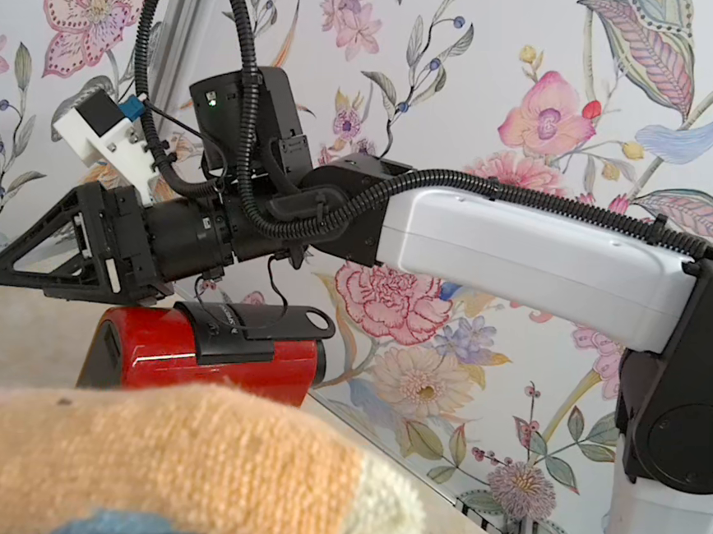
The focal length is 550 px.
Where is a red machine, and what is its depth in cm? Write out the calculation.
Location: (251, 346)
Edges: (94, 338), (325, 359)
Apparent span = √((325 - 94)² + (359 - 338)²) = 232 px
True span ≈ 19.4 cm
Distance from the camera = focal length × true span / apparent span = 550 × 19.4 / 232 = 46.0 cm
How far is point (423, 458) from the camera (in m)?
0.817
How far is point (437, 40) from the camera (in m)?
0.647
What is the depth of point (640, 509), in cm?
36.1
